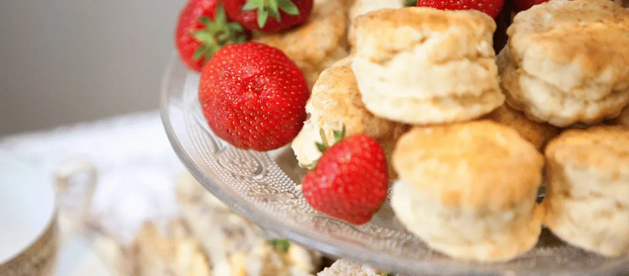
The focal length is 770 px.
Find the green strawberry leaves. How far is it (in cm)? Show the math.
Pixel: (326, 144)
Edges: (304, 168), (344, 125)
Apparent size = √((344 - 304)² + (168 - 125)²) = 59 px
True size ≈ 2.1 cm
Depth = focal length · true size / apparent size = 770 · 2.1 / 59 = 27.4 cm
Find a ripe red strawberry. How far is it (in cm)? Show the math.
Pixel: (252, 96)
Edges: (213, 57), (295, 135)
Apparent size = √((295 - 213)² + (135 - 57)²) = 113 px
True size ≈ 4.5 cm
Depth = focal length · true size / apparent size = 770 · 4.5 / 113 = 30.7 cm
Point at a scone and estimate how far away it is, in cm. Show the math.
Pixel: (469, 190)
Edges: (395, 149), (541, 229)
Apparent size = √((541 - 395)² + (229 - 149)²) = 166 px
True size ≈ 5.2 cm
Depth = focal length · true size / apparent size = 770 · 5.2 / 166 = 24.1 cm
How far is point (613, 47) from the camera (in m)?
0.256
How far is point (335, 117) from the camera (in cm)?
27.9
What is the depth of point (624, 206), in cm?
24.0
